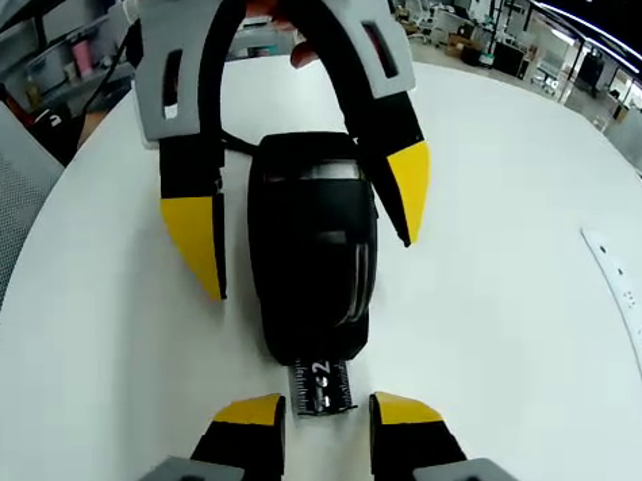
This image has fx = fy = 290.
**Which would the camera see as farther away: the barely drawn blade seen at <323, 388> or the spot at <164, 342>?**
The spot at <164, 342>, I'd say.

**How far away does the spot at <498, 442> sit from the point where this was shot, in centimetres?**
10.3 centimetres or so.

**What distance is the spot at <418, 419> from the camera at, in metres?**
0.078 metres from the camera.

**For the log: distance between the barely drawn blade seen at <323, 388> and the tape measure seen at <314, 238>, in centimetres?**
~7.0 centimetres

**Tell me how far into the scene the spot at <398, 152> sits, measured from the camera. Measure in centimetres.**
That's 10.8 centimetres.

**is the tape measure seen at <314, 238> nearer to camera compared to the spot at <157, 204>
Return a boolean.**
True

